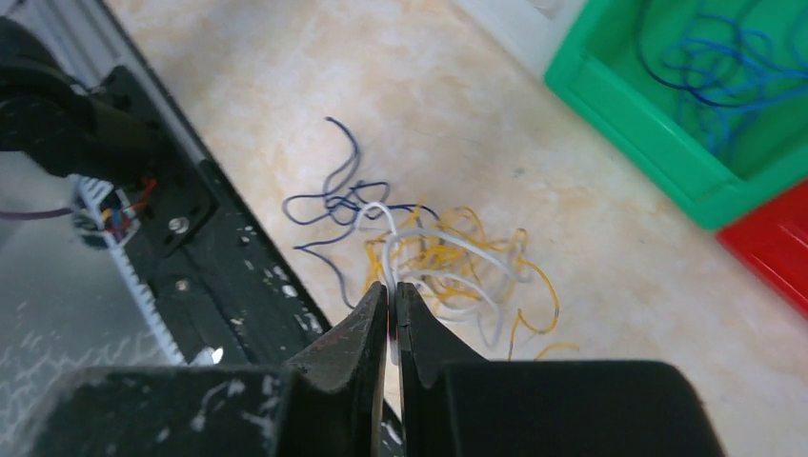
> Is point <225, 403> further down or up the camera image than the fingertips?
down
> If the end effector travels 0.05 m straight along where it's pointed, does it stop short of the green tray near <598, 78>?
yes
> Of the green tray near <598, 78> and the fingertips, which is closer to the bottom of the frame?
the fingertips
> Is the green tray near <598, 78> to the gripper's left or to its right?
right
